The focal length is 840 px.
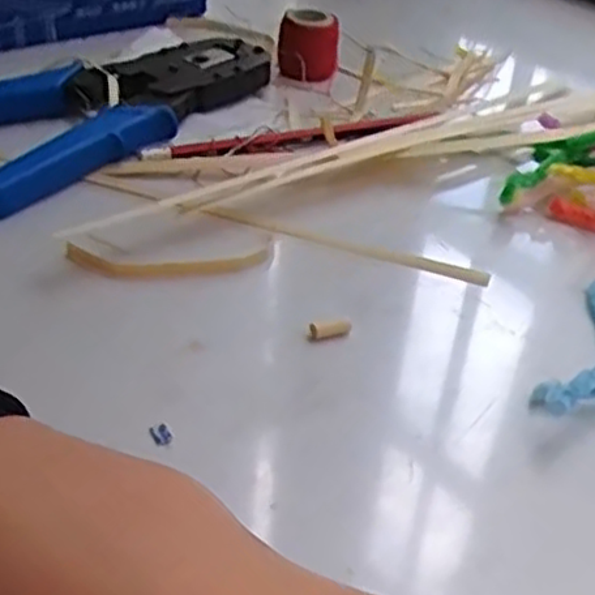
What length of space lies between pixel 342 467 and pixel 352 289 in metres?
0.106

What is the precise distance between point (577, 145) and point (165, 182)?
0.634 ft

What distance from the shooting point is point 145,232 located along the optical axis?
34.5 centimetres

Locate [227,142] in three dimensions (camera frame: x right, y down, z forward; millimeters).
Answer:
(-34, -74, 413)

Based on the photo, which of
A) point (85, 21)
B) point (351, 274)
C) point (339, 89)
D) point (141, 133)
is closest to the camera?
point (351, 274)

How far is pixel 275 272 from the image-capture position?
352 mm

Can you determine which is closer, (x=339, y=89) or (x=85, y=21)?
(x=339, y=89)

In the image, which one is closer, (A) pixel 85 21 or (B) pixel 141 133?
(B) pixel 141 133

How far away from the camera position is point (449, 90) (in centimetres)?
49.1

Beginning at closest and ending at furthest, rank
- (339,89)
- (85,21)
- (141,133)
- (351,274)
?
1. (351,274)
2. (141,133)
3. (339,89)
4. (85,21)

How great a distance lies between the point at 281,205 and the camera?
1.236ft

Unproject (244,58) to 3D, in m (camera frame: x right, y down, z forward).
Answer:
(-0.029, -0.130, 0.467)

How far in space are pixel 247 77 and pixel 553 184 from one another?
17.2 cm

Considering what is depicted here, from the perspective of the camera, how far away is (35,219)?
36.9 centimetres

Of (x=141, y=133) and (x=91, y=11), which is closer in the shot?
(x=141, y=133)

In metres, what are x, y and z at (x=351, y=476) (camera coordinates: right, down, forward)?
(0.028, 0.092, 0.429)

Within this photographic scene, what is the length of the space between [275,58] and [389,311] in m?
0.204

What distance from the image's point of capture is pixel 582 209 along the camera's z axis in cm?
38.1

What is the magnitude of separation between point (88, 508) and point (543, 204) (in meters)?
0.298

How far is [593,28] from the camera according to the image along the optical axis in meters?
0.761

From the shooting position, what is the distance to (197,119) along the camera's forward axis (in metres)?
0.439

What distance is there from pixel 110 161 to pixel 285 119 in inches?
4.01

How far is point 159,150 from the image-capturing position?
401 mm
